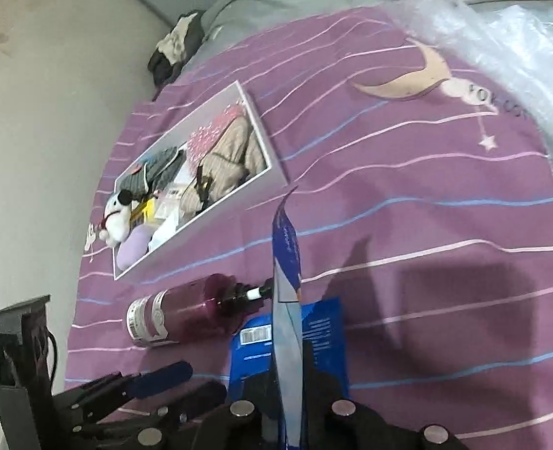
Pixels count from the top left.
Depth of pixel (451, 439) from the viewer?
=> 51 mm.
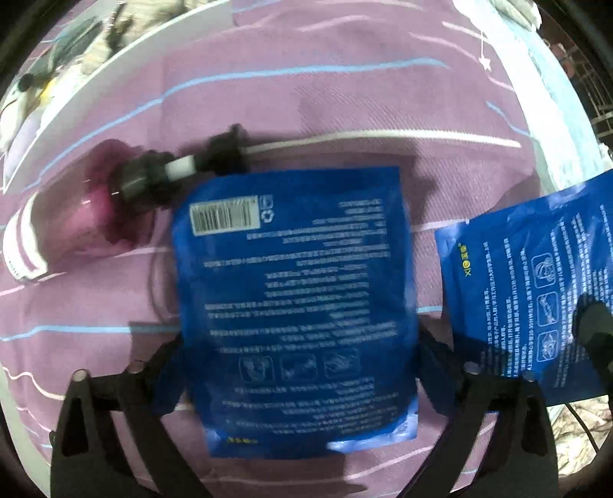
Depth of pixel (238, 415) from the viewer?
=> 82 mm.
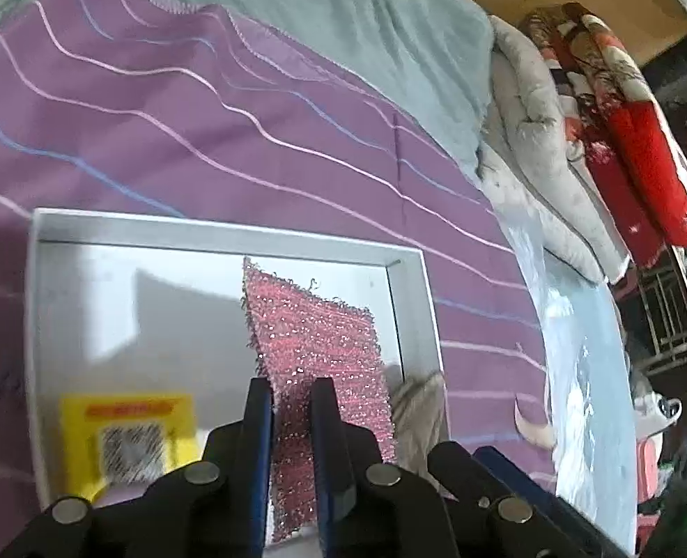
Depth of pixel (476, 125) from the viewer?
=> 671 mm.
